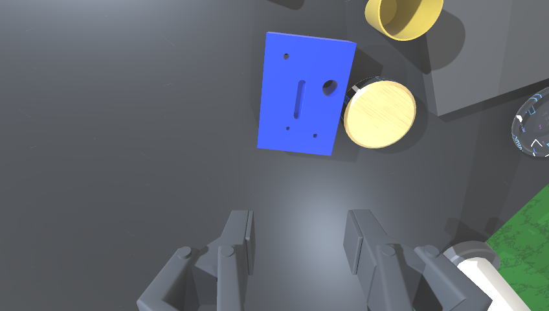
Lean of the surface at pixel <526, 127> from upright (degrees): 90
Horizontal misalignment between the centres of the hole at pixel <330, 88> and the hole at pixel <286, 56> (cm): 6
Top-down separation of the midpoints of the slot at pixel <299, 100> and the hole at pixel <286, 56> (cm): 5
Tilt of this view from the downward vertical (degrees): 27
